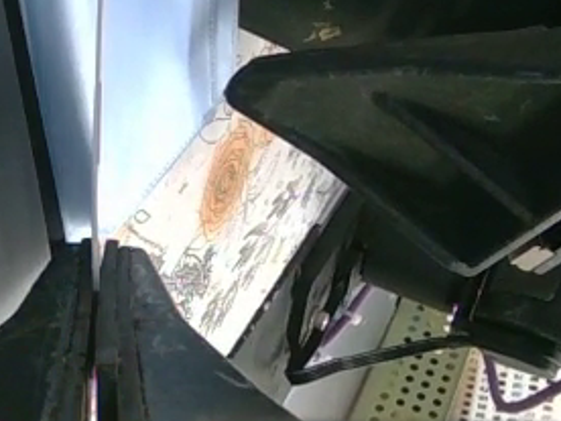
Prompt: is the surface at 287,291 nearer to camera compared to the surface at 531,216
Answer in JSON.
Response: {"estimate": false}

Prompt: What distance separates the surface at 139,419 from the camera (millimeters)? Answer in JSON.
Response: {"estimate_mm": 74}

Prompt: Could you work out the distance between the surface at 159,39 and the surface at 328,37 (millimeters)? Answer in JSON.
Response: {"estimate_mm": 69}

Prompt: Can you tell if the surface at 328,37 is more than 400 millimetres away from the camera? Answer in JSON.
Response: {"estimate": false}

